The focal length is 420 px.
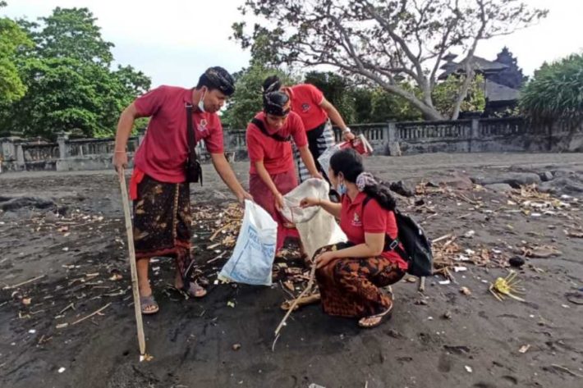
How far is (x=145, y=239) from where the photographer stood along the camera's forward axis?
2.94 metres

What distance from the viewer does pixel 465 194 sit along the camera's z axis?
253 inches

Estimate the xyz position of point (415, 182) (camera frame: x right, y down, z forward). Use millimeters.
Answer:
(2193, -204, 7484)

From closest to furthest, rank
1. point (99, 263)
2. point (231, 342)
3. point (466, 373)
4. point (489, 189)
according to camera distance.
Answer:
1. point (466, 373)
2. point (231, 342)
3. point (99, 263)
4. point (489, 189)

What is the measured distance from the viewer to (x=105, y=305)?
3166mm

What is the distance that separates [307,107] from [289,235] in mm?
1237

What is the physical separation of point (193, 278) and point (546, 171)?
25.1 ft

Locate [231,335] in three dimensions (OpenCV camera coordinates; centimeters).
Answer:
(-38, 90, 269)

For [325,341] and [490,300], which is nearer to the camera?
[325,341]

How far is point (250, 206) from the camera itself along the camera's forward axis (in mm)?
2943

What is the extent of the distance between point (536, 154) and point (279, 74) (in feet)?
39.8

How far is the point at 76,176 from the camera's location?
1297cm

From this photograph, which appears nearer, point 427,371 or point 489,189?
point 427,371

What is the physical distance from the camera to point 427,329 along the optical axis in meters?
2.64

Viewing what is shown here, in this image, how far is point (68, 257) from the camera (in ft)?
14.3

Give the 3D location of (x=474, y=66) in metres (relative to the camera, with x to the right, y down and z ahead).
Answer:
(8.81, -6.14, 20.34)

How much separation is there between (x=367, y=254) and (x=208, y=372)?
1119mm

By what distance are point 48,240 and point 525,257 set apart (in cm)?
526

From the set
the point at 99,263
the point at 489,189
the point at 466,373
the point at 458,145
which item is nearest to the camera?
the point at 466,373

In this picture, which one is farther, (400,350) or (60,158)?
(60,158)

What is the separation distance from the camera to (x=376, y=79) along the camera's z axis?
65.2 ft

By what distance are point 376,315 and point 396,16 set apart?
1841 cm

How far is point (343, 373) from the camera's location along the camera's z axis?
88.8 inches
